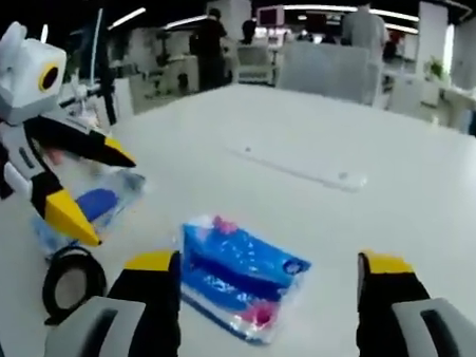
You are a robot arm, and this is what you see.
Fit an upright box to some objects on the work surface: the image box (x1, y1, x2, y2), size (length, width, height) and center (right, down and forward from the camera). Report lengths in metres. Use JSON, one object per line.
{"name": "clear blue plastic package", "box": [182, 217, 311, 345], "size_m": [0.129, 0.102, 0.037], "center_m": [-0.008, 0.095, 0.212]}

